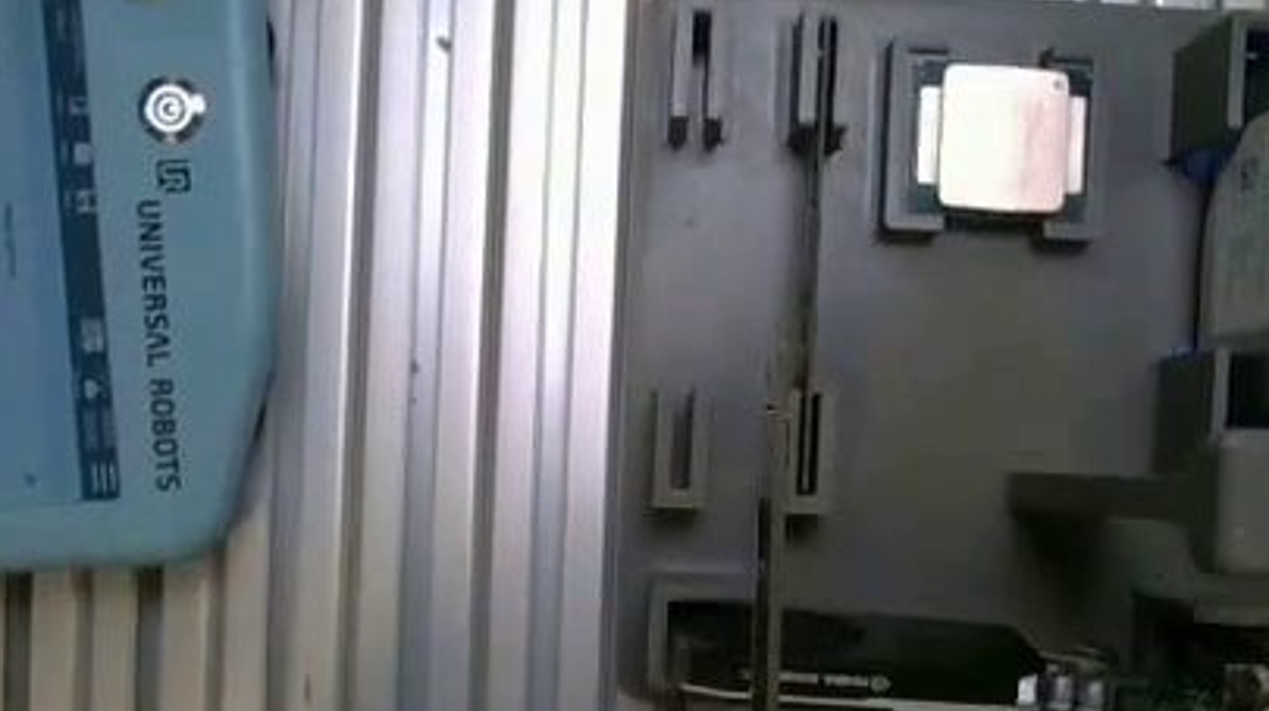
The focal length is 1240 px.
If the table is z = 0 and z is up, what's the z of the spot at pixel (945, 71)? 0.8 inches.
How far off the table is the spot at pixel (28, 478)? 1.1 inches.
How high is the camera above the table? 14.9 inches.
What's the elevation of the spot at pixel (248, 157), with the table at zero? 1.5 inches.
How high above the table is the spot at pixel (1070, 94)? 0.8 inches.
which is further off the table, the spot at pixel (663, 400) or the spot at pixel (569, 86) The spot at pixel (663, 400).
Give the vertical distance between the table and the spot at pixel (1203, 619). 1.6 inches.
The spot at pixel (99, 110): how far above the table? 1.6 inches.
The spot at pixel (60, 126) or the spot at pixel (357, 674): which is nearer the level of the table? The spot at pixel (357, 674).
